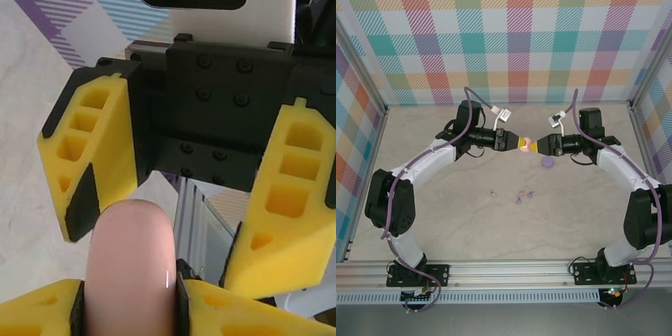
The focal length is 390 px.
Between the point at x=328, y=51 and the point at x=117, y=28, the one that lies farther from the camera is the point at x=117, y=28.
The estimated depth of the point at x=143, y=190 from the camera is 62.0 cm.
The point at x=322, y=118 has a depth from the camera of 12.6 cm.
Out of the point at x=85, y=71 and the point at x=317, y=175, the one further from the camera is the point at x=85, y=71.
